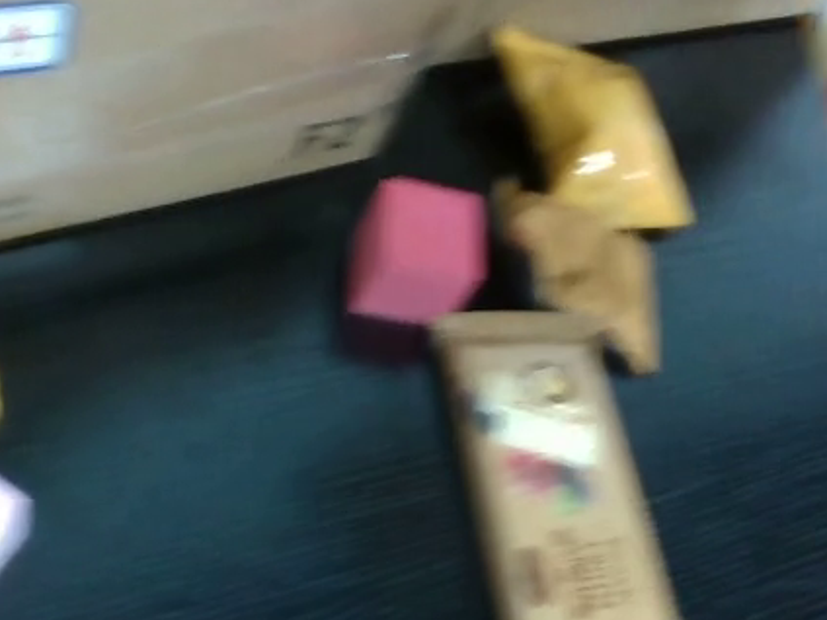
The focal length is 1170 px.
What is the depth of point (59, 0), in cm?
32.5
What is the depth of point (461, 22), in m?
0.486
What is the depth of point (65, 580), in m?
0.385
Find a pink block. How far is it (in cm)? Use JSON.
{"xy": [420, 246], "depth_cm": 43.1}
